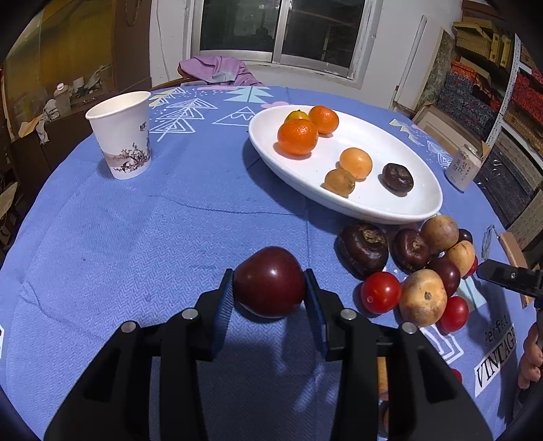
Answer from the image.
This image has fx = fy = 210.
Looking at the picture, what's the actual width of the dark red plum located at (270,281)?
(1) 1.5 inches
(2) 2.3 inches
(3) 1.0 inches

1

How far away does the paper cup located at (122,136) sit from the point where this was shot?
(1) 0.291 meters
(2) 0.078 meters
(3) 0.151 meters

3

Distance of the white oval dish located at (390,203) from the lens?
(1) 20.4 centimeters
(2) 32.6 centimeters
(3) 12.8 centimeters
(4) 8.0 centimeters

1

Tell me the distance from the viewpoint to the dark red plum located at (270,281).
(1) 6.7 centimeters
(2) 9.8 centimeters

2

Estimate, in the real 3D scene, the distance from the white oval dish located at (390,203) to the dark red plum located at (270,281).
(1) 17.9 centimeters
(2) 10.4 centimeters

1

